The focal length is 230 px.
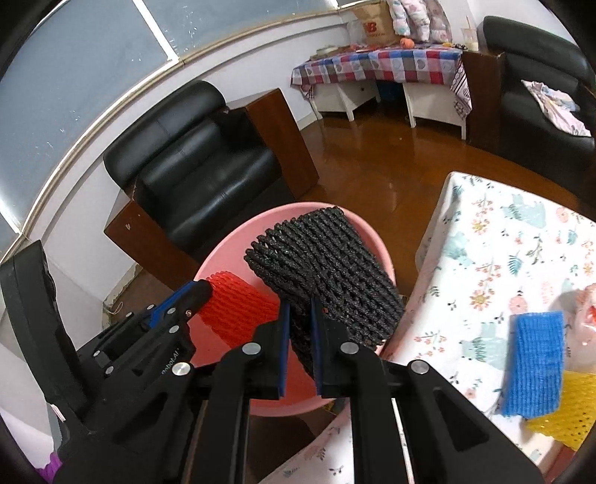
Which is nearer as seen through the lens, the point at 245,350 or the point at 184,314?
the point at 245,350

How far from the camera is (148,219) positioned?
2.340 feet

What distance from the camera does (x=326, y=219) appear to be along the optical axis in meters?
0.149

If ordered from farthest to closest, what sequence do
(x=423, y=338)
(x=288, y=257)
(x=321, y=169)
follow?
1. (x=321, y=169)
2. (x=423, y=338)
3. (x=288, y=257)

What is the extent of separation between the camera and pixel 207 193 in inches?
34.25

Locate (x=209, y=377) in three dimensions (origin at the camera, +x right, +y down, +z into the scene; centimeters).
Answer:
(-3.1, 4.5, 6.5)

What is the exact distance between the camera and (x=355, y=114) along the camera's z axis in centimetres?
161.6

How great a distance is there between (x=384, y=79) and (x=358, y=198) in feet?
2.606

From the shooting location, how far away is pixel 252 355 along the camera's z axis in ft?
0.244

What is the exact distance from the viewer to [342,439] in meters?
0.129

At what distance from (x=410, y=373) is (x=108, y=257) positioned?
1872mm

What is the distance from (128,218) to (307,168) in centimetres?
82.5

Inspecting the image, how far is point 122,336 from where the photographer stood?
12.2 cm

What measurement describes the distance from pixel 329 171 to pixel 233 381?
49.93 inches

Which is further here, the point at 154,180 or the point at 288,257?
the point at 154,180

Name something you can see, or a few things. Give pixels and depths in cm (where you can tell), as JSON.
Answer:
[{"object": "black foam net", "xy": [328, 261]}, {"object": "desk", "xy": [484, 238], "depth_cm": 18.1}]

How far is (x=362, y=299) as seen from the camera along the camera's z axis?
0.423 ft

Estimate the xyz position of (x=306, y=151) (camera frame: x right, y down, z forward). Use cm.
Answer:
(3.2, -44.3, 101.7)
